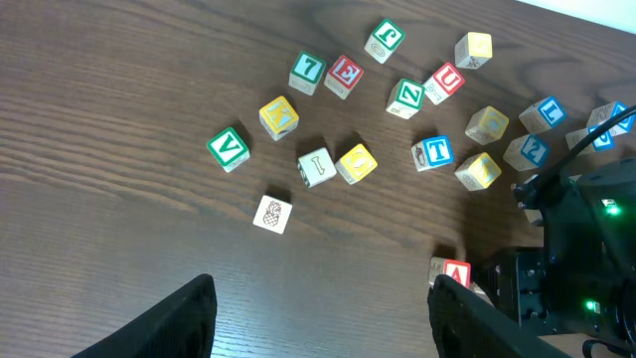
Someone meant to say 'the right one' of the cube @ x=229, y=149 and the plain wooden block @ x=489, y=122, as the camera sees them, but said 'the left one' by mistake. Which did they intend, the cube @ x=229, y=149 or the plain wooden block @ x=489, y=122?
the plain wooden block
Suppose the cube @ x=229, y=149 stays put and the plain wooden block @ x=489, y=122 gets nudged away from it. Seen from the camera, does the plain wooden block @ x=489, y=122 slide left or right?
right
